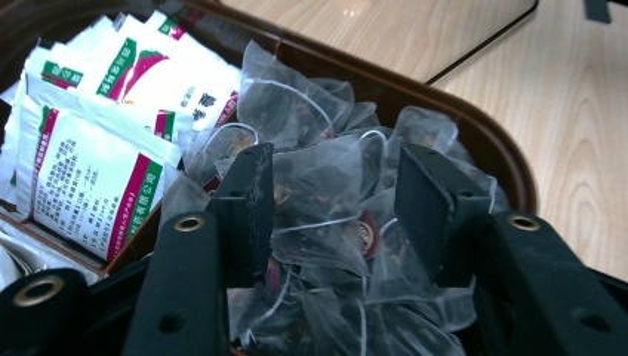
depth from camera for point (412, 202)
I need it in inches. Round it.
4 inches.
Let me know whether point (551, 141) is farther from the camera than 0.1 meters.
Yes.
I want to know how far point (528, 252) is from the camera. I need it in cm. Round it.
6 centimeters.
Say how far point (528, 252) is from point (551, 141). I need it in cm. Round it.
20 centimeters.
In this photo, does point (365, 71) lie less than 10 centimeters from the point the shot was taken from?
No.
